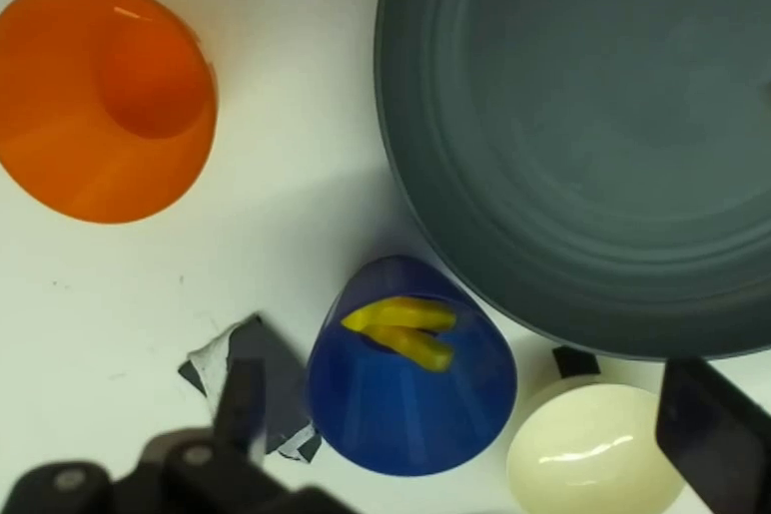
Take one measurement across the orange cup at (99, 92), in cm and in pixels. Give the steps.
Real size: about 8.2 cm
Edge pixels: (36, 200), (154, 0)
Apparent size = sqrt((154 - 36)^2 + (200 - 0)^2) = 232 px
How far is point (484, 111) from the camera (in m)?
0.304
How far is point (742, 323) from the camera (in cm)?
31.2
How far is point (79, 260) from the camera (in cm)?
34.2
